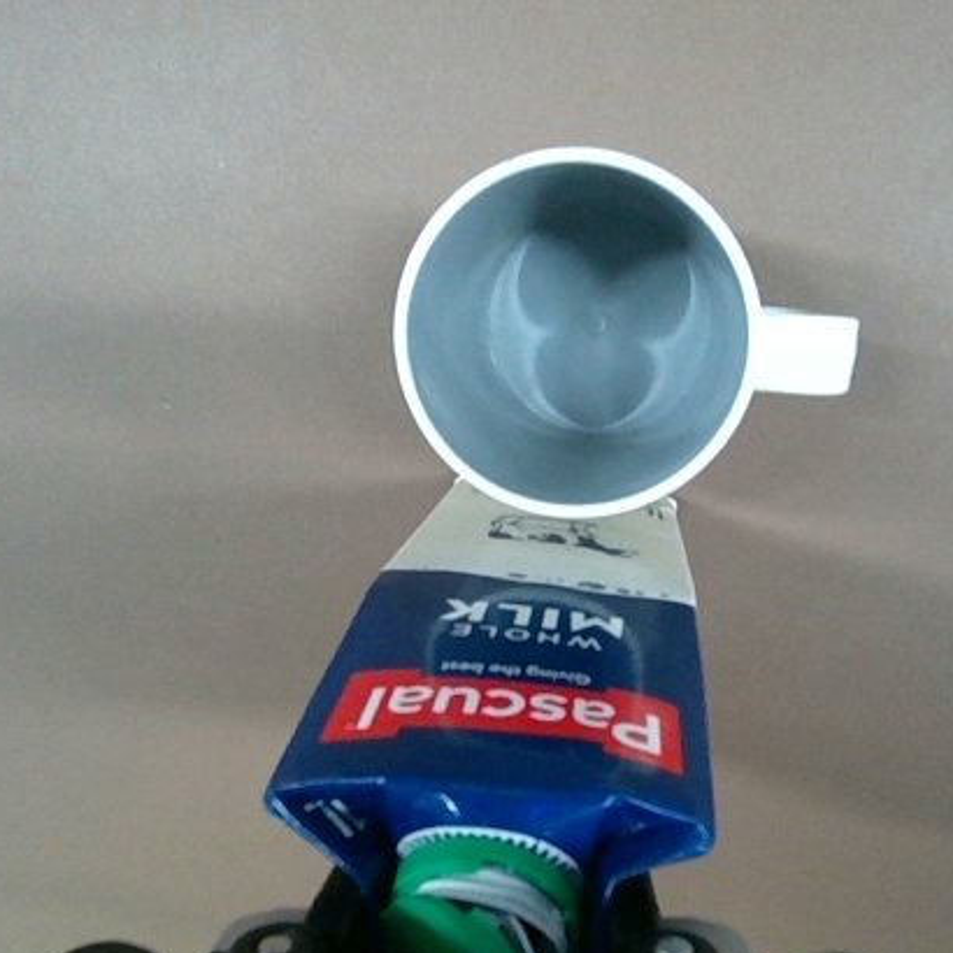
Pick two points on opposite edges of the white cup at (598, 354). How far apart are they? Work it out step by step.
Physical span ≈ 8.0 cm
Opposite edges: (488, 491), (714, 210)
Span in pixels = sqrt((714 - 488)^2 + (491 - 210)^2) = 361 px
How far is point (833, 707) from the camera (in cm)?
32.5
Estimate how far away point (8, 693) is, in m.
0.366
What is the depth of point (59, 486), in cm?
33.4
